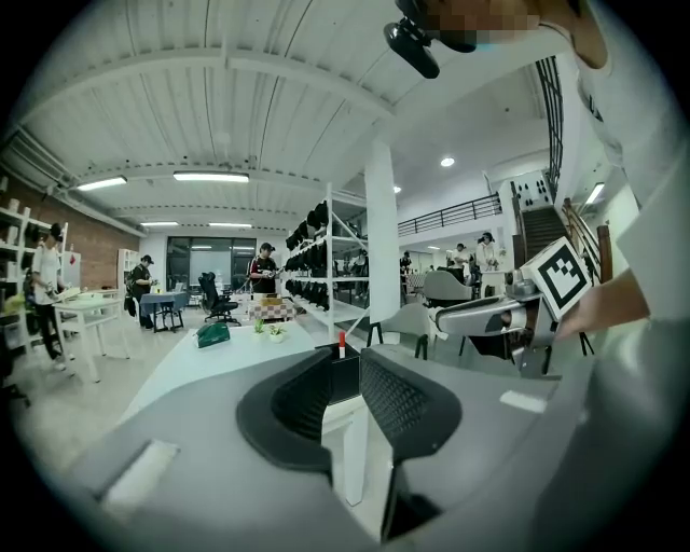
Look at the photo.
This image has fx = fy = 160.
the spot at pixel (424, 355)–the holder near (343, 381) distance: 0.99 metres
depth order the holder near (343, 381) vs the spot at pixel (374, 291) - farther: The spot at pixel (374, 291)
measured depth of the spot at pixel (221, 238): 4.21 metres
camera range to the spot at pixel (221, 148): 1.61 metres
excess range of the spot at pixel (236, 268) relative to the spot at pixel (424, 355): 3.40 metres
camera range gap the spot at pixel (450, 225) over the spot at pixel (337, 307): 4.08 metres
